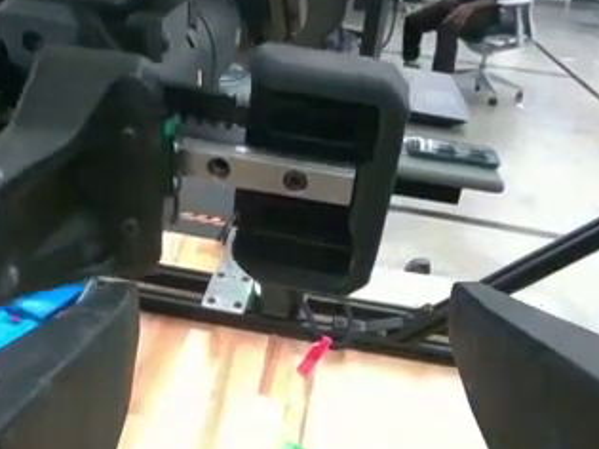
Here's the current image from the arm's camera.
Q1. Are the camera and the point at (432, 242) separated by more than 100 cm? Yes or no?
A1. yes

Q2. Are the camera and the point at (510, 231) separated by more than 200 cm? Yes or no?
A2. yes

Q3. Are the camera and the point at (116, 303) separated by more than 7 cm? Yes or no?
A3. yes

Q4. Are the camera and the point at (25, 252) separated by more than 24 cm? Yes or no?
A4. no

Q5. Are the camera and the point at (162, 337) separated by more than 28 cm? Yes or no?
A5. yes

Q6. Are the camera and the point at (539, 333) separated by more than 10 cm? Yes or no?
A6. no

